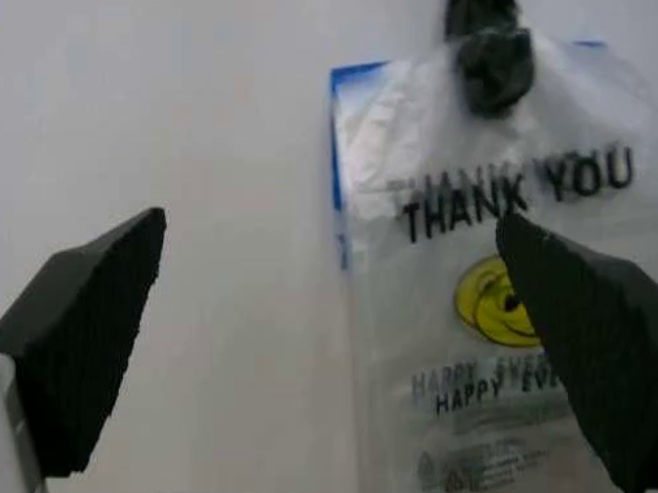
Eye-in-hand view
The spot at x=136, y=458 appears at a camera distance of 42.8 cm.
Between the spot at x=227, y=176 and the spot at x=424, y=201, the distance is 19.4 cm.
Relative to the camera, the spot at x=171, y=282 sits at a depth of 41.4 cm.
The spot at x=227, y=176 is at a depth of 41.4 cm.
